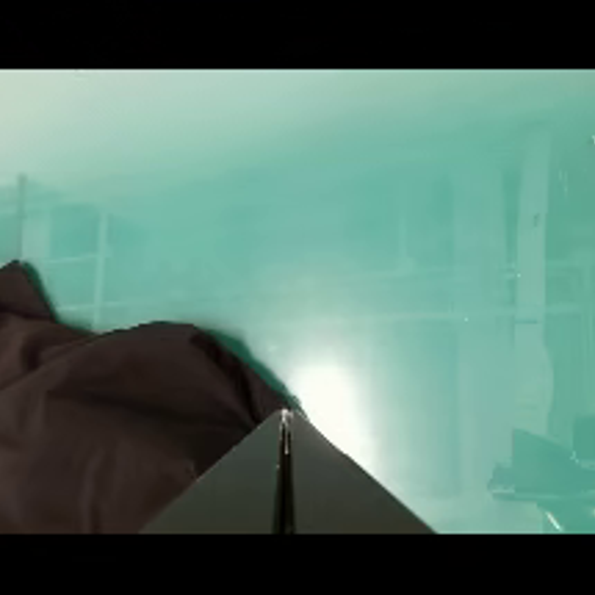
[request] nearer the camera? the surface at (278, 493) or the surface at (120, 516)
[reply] Looks like the surface at (278, 493).
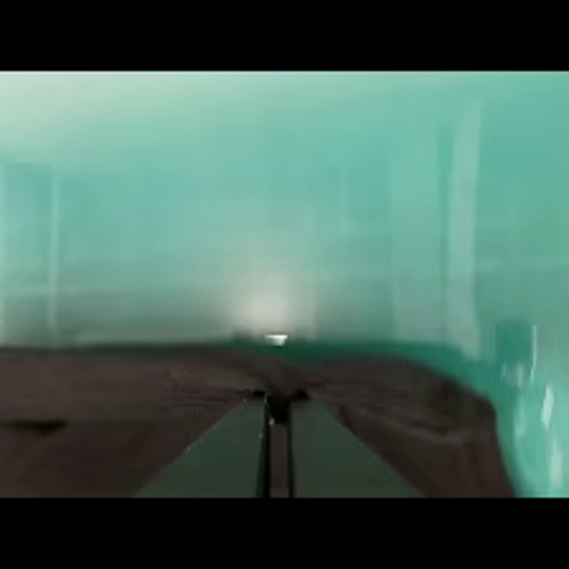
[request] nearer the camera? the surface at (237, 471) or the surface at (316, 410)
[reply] Looks like the surface at (237, 471).
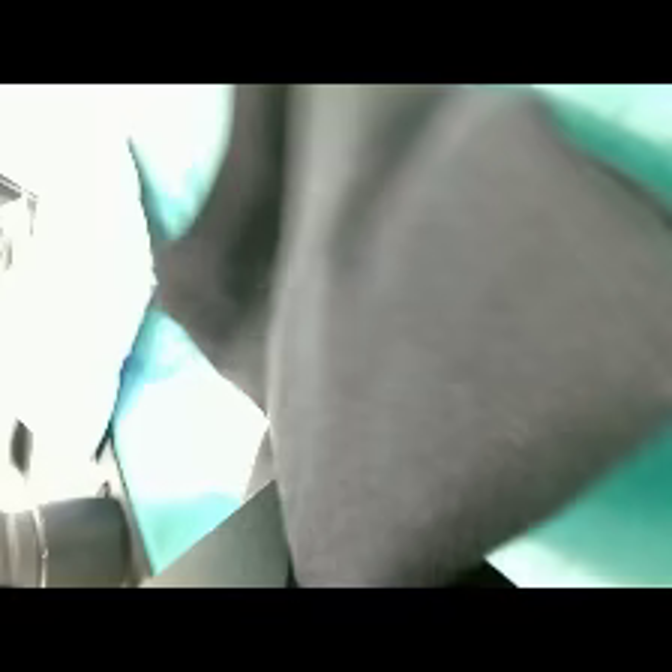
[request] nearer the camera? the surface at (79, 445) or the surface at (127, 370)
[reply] Looks like the surface at (127, 370).
